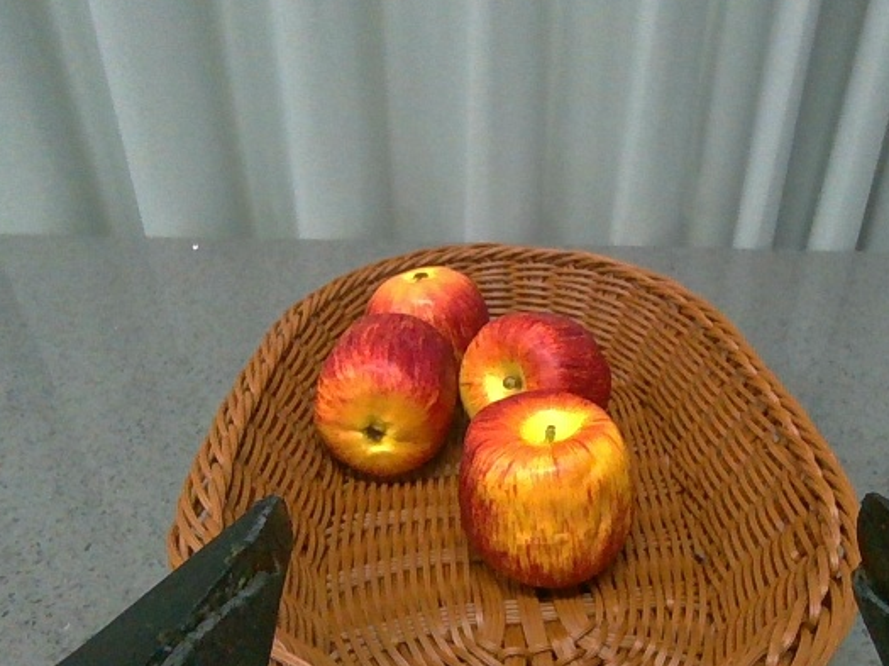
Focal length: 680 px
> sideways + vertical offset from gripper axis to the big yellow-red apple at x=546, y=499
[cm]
right: 0.7 cm and down: 9.1 cm
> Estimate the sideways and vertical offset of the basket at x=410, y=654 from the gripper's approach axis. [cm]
left: 4.1 cm and down: 13.8 cm
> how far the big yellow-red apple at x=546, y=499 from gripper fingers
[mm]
139 mm
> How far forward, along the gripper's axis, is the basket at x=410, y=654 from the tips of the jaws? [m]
0.077 m
